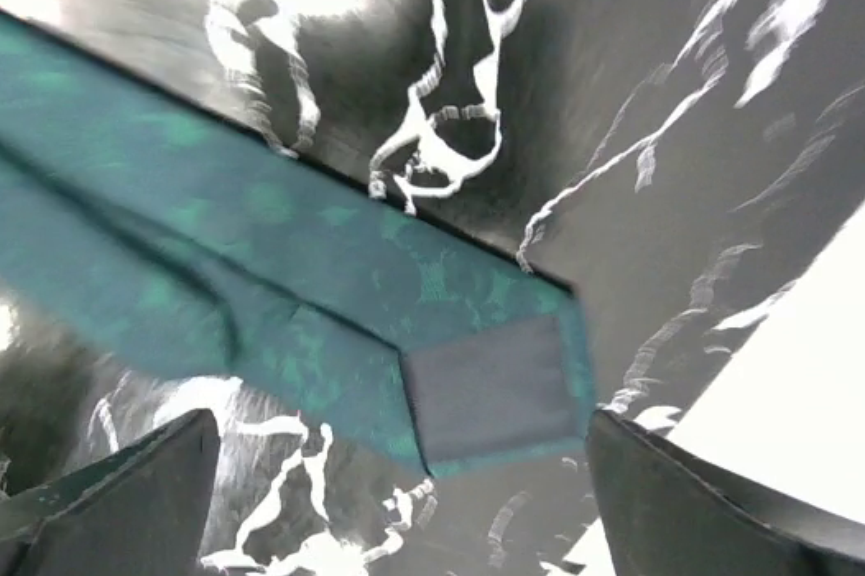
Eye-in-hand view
Question: How far back from the lens is the fabric at pixel [194, 252]?
(A) 11.9 cm
(B) 18.4 cm
Answer: (B) 18.4 cm

Question: Side of the fabric at pixel [194, 252] with respect to the end effector: left or right?
(A) left
(B) right
Answer: (A) left

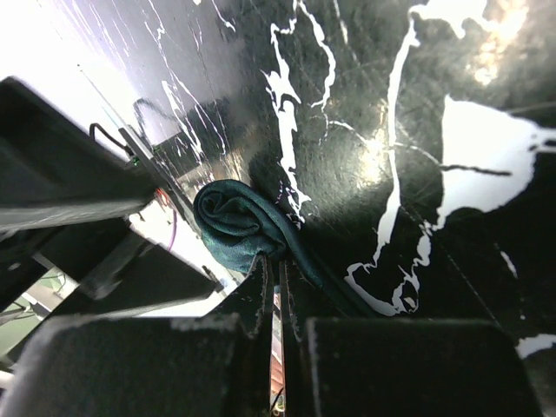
Question: How far back from the lens is the fabric at pixel [241, 226]?
(A) 13.7 cm
(B) 65.8 cm
(C) 6.2 cm
(D) 30.0 cm
Answer: (A) 13.7 cm

Question: Side of the fabric at pixel [241, 226] with respect to the end effector: left or right?
(A) right
(B) left
Answer: (B) left

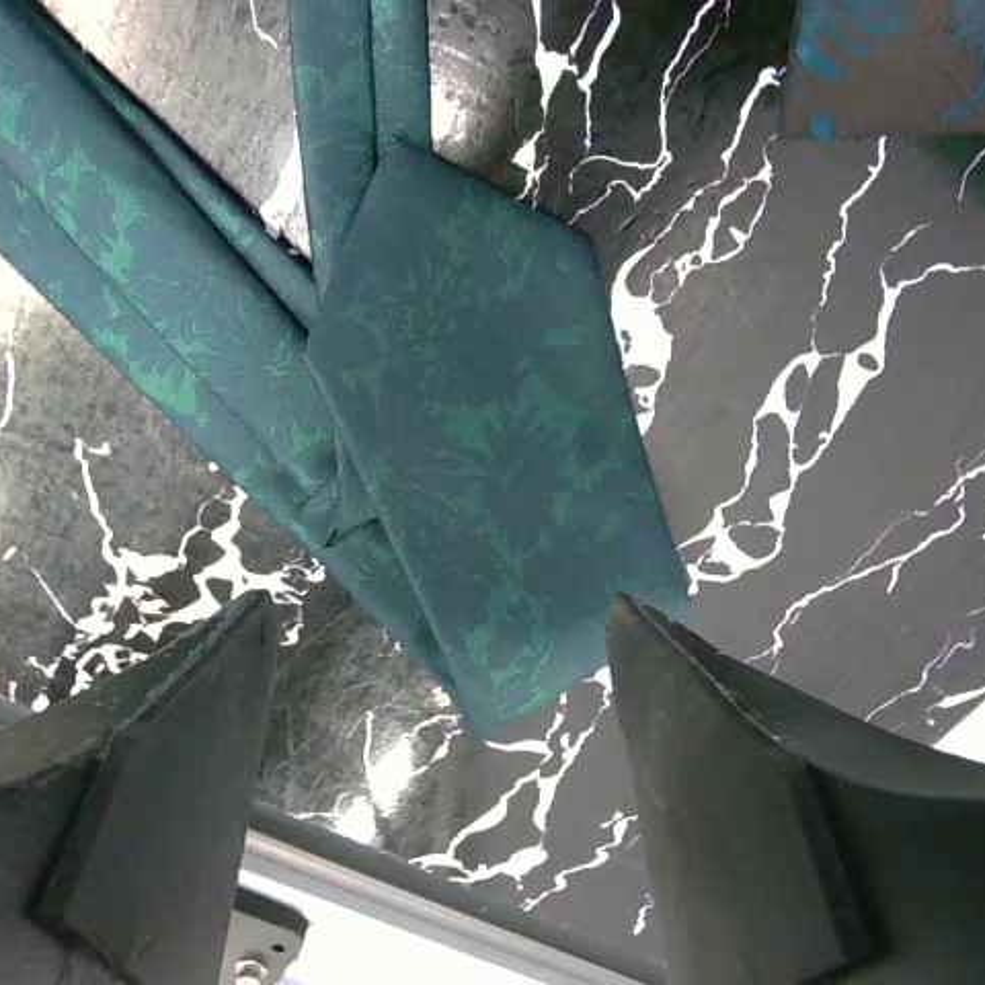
Question: How far back from the lens is the fabric at pixel [415, 399]?
(A) 21.1 cm
(B) 15.0 cm
Answer: (A) 21.1 cm

